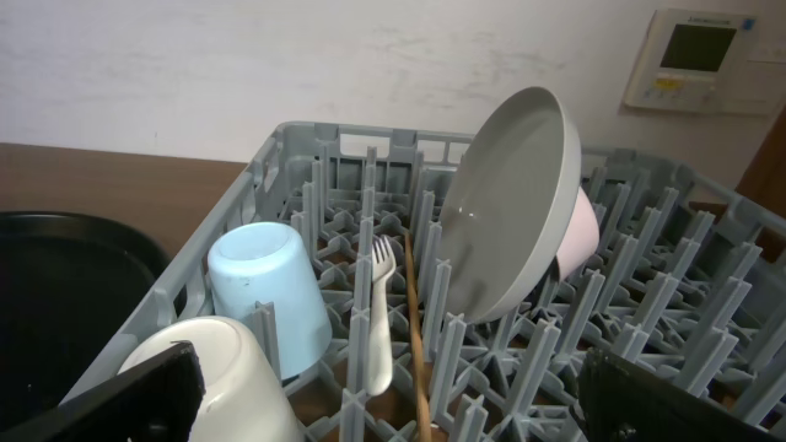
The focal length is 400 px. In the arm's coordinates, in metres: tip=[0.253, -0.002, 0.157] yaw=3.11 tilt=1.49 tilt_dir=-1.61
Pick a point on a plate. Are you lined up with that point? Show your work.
Plate: pixel (510, 209)
Going straight down, the gripper lands: below the picture
Offset right in the picture ≈ 0.101 m
Offset up in the picture ≈ 0.215 m
Picture right, in the arm's axes = (cos(yaw), sin(yaw)) = (cos(3.11), sin(3.11)) = (-1.000, 0.032)
Picture up, in the arm's axes = (-sin(yaw), cos(yaw)) = (-0.032, -1.000)
Move = offset right × picture right + offset up × picture up = 0.101 × (-1.000, 0.032) + 0.215 × (-0.032, -1.000) = (-0.108, -0.212) m
Target = tip + move = (0.253, -0.002) + (-0.108, -0.212) = (0.145, -0.214) m
Distance to move = √((-0.108)² + (-0.212)²) = 0.238 m
Lined up (within 0.02 m)? 0.238 ≥ 0.02, so no
